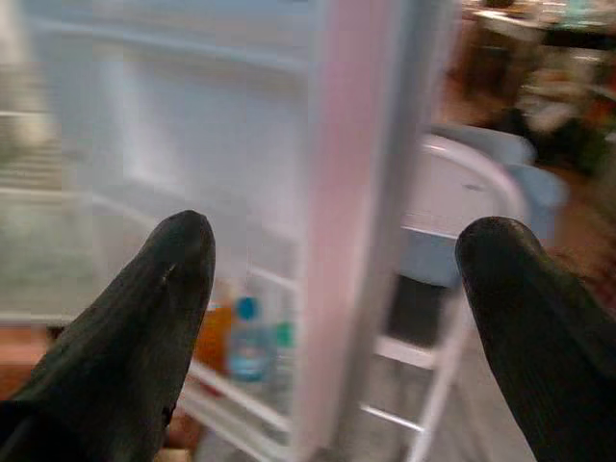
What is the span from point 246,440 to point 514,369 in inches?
20.17

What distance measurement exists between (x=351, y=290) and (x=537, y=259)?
296 mm

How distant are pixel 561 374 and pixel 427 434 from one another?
77.7 centimetres

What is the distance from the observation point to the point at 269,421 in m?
0.505

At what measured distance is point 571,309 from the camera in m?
0.066

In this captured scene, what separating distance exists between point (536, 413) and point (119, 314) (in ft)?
0.249

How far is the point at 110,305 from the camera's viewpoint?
2.58 inches

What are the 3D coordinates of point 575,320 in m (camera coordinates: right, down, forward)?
(0.045, 0.016, 0.065)

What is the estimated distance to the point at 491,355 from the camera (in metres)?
0.084

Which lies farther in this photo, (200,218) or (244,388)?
(244,388)

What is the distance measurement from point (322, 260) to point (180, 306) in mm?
252

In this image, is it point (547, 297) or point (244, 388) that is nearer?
point (547, 297)

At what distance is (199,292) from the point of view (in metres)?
0.087

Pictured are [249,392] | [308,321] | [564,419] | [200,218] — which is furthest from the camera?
[249,392]

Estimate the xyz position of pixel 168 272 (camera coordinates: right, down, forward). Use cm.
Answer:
(-2.6, 0.9, 7.3)

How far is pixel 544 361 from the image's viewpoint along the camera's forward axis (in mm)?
70

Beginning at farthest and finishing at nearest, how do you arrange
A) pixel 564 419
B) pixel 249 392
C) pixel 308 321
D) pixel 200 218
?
pixel 249 392
pixel 308 321
pixel 200 218
pixel 564 419

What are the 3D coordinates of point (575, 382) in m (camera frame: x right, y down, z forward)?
(0.044, 0.026, 0.063)

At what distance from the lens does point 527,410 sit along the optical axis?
0.237 feet

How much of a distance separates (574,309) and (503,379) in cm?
2.2

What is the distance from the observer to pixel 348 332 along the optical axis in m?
0.397

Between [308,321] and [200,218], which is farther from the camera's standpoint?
[308,321]

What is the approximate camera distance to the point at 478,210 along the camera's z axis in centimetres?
45.7
